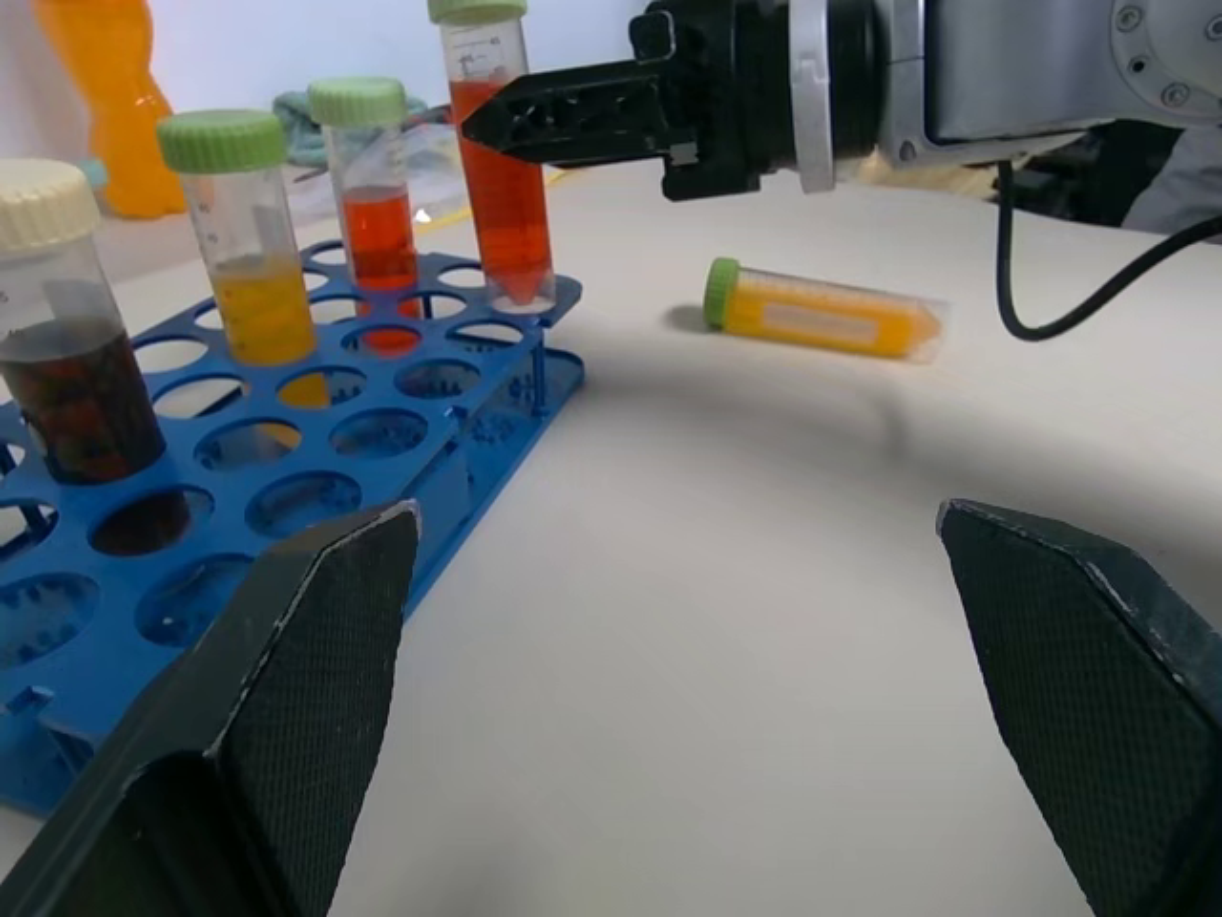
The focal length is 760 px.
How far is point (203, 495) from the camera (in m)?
0.21
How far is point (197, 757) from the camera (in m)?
0.06
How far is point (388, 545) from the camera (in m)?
0.09
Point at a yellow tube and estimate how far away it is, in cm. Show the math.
Location: (823, 310)
Edge pixels: (706, 291), (937, 340)
Span in pixels = √((937 - 706)² + (340 - 291)²) = 236 px
Real span ≈ 11.8 cm
Depth = focal length · real span / span in pixels = 760 · 11.8 / 236 = 38.0 cm
